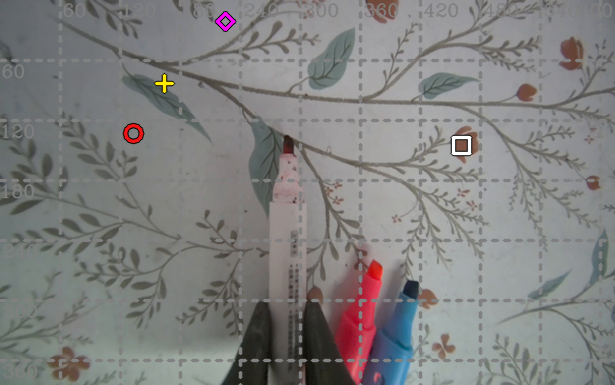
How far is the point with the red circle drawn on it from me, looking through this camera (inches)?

3.5

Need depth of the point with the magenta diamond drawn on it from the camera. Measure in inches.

3.6

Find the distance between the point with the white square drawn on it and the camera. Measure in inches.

4.2

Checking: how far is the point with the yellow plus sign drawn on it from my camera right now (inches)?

3.6

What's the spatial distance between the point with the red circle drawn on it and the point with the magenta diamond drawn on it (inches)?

2.3

